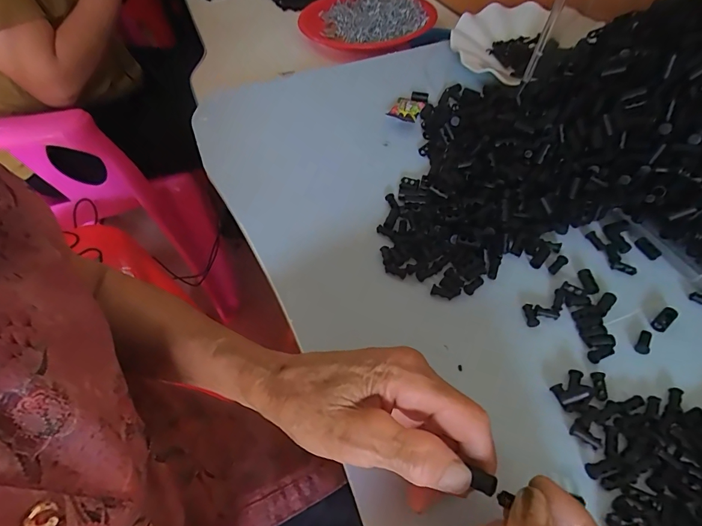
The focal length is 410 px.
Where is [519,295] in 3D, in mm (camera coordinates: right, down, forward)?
(122, 24, 299)

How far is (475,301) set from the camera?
0.987ft

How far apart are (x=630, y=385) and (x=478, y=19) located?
0.492m

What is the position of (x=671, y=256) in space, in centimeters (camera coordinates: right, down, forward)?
(23.9, -0.5, 30.9)

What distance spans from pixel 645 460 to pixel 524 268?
139 mm

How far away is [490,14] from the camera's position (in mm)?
549

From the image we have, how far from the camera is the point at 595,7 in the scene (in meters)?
0.472

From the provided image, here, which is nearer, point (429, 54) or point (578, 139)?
point (578, 139)

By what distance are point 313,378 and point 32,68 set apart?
2.471 ft

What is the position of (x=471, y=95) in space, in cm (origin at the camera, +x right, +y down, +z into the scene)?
(13.0, -18.0, 44.3)

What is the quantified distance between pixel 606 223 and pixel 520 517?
0.258 meters

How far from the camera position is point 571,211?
33.2 cm

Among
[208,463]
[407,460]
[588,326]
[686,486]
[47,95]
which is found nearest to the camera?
[407,460]

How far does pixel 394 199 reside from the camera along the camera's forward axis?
1.168 ft

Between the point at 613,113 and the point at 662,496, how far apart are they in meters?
0.272

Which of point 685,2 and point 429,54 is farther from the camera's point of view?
point 429,54

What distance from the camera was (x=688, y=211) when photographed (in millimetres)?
306

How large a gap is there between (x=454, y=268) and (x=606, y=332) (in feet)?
0.352

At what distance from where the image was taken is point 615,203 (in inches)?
13.05

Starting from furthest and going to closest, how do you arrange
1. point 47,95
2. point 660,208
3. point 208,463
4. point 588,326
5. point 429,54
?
point 47,95
point 429,54
point 208,463
point 660,208
point 588,326

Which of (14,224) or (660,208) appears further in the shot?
(660,208)

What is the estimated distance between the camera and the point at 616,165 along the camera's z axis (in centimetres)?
33.0

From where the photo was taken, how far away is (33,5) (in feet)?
2.162
